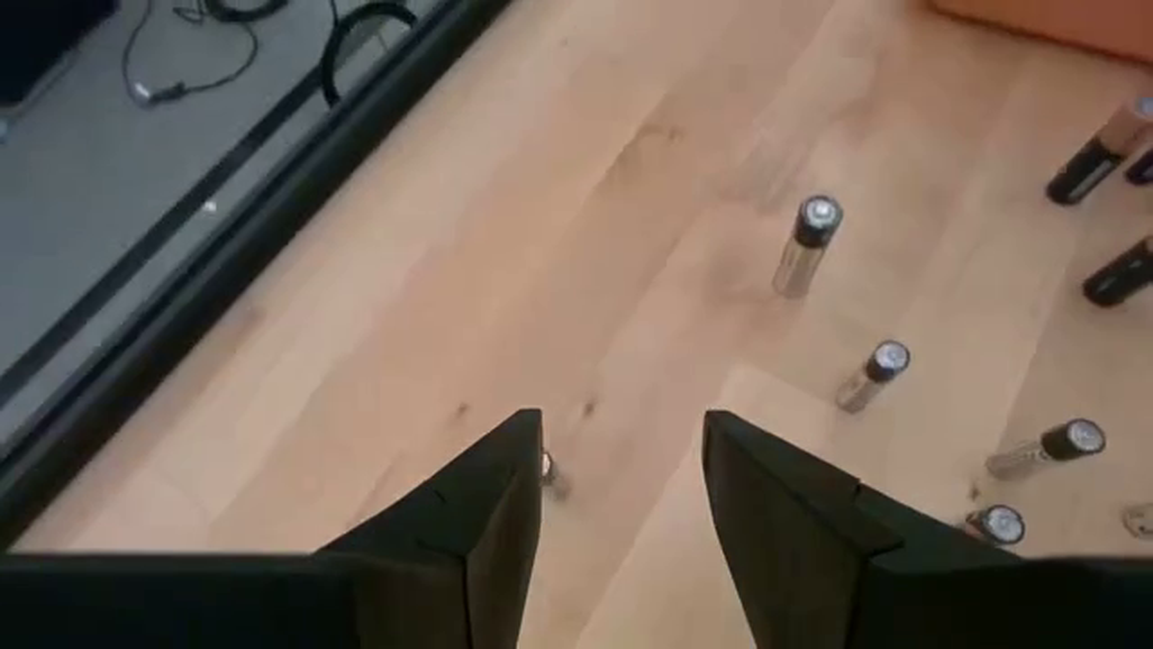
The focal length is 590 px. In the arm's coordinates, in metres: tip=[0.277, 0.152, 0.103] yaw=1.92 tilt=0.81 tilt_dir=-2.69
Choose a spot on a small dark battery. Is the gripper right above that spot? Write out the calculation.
Small dark battery: at (1123, 276)
Spot straight below the gripper: (645, 521)
Error right in the picture ~ 0.181 m
Error up in the picture ~ 0.081 m
Picture right, in the arm's axes = (cos(yaw), sin(yaw)) = (cos(1.92), sin(1.92)) = (-0.342, 0.940)
Picture up, in the arm's axes = (-sin(yaw), cos(yaw)) = (-0.940, -0.342)
Move = error right * picture right + error up * picture up = 0.181 * (-0.342, 0.940) + 0.081 * (-0.940, -0.342) = (-0.138, 0.142) m
New position = tip + move = (0.277, 0.152) + (-0.138, 0.142) = (0.139, 0.294) m
Distance to move = sqrt((-0.138)**2 + 0.142**2) = 0.198 m
Lined up (within 0.02 m)? 0.198 >= 0.02, so no
